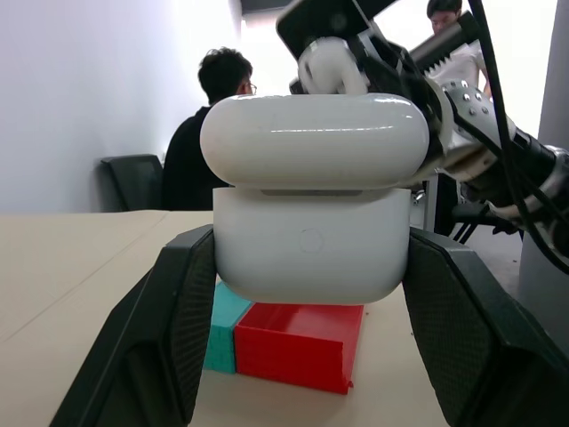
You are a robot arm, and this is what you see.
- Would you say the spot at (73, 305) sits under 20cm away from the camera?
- no
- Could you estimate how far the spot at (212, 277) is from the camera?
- around 8.9cm
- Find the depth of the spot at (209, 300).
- around 8.6cm
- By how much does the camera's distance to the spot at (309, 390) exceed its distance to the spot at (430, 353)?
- around 16.0cm
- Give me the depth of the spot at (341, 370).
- around 21.9cm
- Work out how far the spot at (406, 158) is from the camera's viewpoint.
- around 7.8cm
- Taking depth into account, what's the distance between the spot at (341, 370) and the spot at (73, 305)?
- around 29.3cm
